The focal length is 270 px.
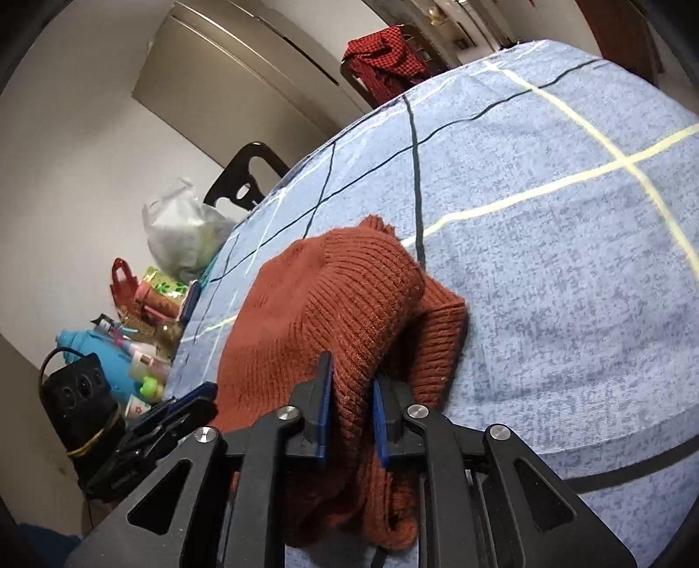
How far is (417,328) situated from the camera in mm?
118

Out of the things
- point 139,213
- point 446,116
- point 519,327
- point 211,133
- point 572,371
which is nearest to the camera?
point 572,371

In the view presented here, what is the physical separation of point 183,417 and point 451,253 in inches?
8.15

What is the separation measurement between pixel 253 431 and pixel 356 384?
0.044m

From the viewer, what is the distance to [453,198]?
175 mm

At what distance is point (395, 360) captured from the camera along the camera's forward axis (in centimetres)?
11.4

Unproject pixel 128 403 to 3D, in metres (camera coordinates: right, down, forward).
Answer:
(-0.590, 0.295, 0.502)

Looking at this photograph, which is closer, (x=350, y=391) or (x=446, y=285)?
(x=350, y=391)

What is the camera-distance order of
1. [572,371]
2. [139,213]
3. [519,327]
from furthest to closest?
[139,213] → [519,327] → [572,371]

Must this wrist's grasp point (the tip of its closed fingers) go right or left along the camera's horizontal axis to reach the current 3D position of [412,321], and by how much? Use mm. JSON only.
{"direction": "right", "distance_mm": 29}

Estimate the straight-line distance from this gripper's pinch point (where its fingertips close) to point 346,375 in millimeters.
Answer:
27

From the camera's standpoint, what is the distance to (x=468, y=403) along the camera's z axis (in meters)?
0.101

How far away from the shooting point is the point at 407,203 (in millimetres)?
213

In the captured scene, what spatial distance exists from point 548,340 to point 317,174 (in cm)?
45.2

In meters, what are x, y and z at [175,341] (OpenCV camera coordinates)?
(-0.457, 0.127, 0.605)

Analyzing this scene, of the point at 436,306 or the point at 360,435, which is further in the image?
the point at 436,306

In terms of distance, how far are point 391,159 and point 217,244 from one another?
0.784m

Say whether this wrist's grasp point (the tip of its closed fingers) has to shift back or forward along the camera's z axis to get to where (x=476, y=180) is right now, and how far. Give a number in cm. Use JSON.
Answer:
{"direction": "forward", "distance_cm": 3.8}

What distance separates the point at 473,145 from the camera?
19.0 centimetres

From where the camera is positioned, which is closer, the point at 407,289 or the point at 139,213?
the point at 407,289

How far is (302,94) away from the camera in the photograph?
0.851 metres

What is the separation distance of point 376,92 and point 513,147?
1.001 m

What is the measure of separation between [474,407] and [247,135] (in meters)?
1.336

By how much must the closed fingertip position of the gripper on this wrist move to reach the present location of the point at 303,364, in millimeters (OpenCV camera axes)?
(-23, -1, 1)

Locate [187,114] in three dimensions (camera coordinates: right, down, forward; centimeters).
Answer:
(-78.9, -89.1, 93.6)

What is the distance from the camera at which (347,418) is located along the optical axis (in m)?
0.096

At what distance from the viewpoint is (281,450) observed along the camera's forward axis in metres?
0.065
